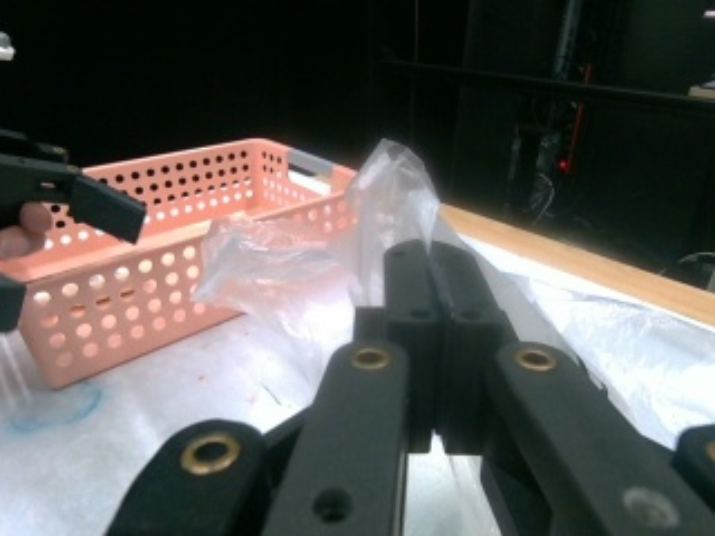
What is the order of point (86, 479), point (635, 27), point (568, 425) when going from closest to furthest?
point (568, 425), point (86, 479), point (635, 27)

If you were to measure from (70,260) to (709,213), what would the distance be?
5.435 feet

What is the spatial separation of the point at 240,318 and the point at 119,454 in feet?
0.45

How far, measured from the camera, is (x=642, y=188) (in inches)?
63.72

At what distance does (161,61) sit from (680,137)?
150.1 centimetres

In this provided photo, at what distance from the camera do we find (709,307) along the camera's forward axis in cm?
41.3

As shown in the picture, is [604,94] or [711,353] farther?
[604,94]

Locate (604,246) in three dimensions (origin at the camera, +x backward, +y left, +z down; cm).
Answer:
(-170.7, -89.8, -7.8)

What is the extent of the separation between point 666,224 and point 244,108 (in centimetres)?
137.7

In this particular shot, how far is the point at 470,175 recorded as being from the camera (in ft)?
5.12

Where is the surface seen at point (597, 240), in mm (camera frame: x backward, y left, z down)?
(-1757, -898, -105)

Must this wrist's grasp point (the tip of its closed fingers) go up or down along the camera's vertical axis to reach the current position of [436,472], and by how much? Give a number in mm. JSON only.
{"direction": "down", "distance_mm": 100}

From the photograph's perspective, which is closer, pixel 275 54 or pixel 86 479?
pixel 86 479

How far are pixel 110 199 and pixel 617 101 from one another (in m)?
1.00

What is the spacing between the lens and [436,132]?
1.48 metres

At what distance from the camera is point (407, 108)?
1.49 metres

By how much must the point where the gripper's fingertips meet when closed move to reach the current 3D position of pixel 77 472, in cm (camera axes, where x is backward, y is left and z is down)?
(-15.6, 16.6, 10.1)

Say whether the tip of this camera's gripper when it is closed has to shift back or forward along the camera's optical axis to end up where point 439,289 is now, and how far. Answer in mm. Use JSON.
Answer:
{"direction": "back", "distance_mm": 19}

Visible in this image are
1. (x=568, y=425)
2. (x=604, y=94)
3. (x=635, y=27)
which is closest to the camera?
(x=568, y=425)

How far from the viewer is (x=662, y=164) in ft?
5.04

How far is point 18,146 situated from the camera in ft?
0.85

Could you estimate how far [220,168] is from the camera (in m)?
0.55

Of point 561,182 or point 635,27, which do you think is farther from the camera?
point 561,182

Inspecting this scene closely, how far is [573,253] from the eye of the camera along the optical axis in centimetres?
51.0

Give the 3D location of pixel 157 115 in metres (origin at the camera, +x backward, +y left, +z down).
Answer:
(-1.094, 0.439, -0.339)

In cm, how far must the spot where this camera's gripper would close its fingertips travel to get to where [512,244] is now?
44.4

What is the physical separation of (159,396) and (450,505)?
19.3cm
